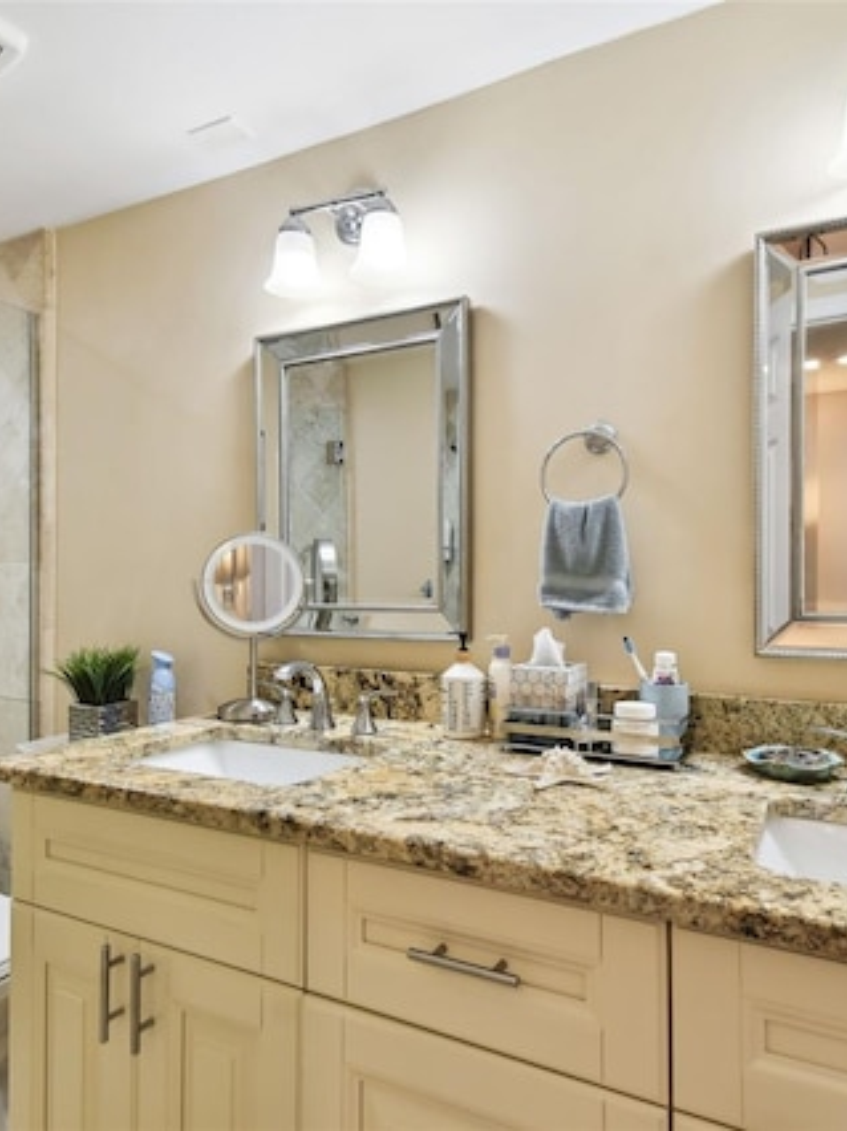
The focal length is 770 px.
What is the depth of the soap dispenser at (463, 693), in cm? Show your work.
Edges: (464, 635), (463, 739)
Actual span ≈ 19.5 cm
Span in pixels = sqrt((464 - 463)^2 + (739 - 635)^2) = 104 px
Depth = focal length * actual span / span in pixels = 770 * 19.5 / 104 = 144.4 cm
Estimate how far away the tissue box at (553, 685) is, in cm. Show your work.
Edges: (509, 688), (586, 688)
Actual span ≈ 13.5 cm
Span in pixels = 586 - 509 = 77 px
Depth = focal length * actual span / span in pixels = 770 * 13.5 / 77 = 135.0 cm
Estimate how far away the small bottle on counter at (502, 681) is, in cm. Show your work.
Edges: (502, 635), (494, 737)
Actual span ≈ 18.9 cm
Span in pixels = sqrt((502 - 494)^2 + (737 - 635)^2) = 102 px
Depth = focal length * actual span / span in pixels = 770 * 18.9 / 102 = 142.7 cm
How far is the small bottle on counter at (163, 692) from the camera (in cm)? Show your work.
Edges: (163, 651), (160, 725)
Actual span ≈ 17.7 cm
Span in pixels = sqrt((163 - 160)^2 + (725 - 651)^2) = 74 px
Depth = focal length * actual span / span in pixels = 770 * 17.7 / 74 = 184.2 cm
